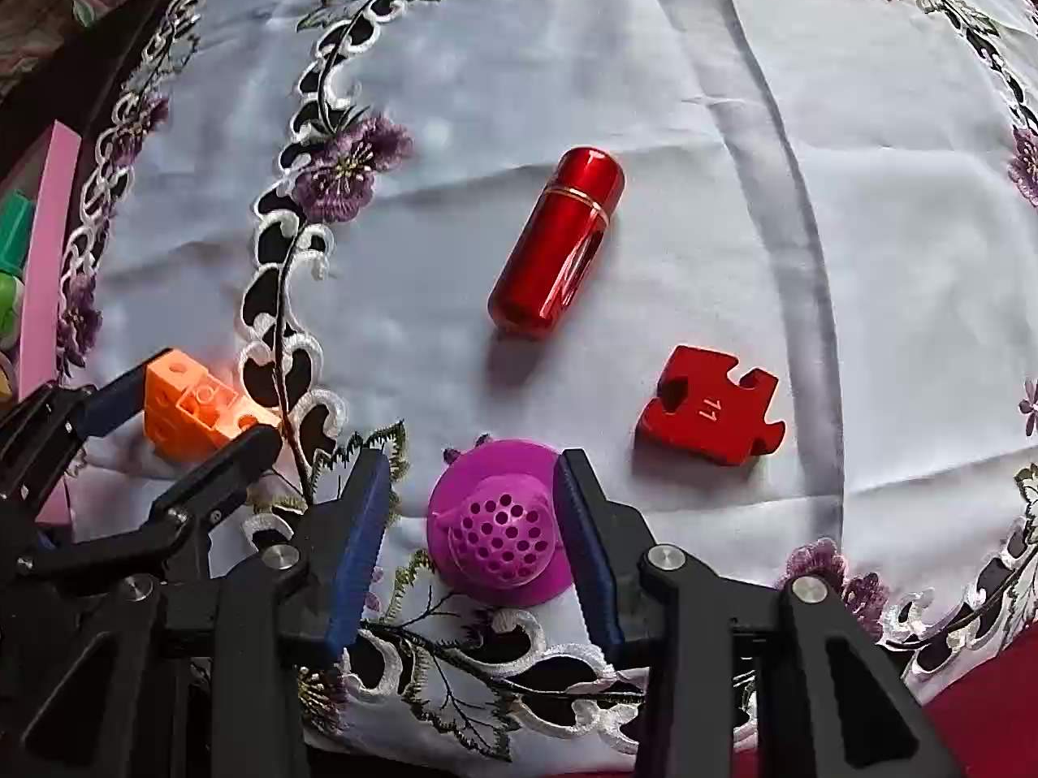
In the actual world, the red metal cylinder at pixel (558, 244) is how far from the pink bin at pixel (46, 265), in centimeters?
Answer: My estimate is 31.1cm.
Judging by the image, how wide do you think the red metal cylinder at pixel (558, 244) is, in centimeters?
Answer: About 2.6cm, judging by the image.
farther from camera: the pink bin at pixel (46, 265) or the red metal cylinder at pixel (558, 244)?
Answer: The farther one is the pink bin.
